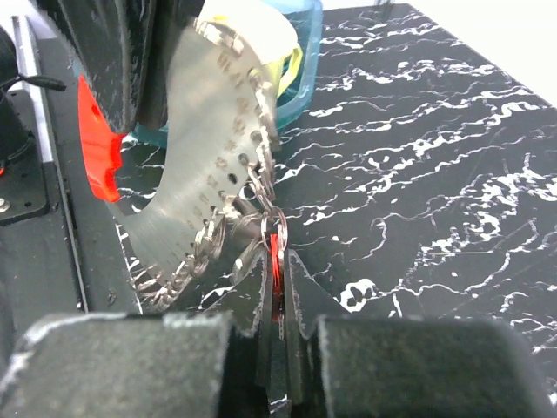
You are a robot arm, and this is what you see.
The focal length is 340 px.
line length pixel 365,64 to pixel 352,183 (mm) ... 284
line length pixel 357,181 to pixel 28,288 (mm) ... 342
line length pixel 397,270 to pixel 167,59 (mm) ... 297
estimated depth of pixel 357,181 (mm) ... 407
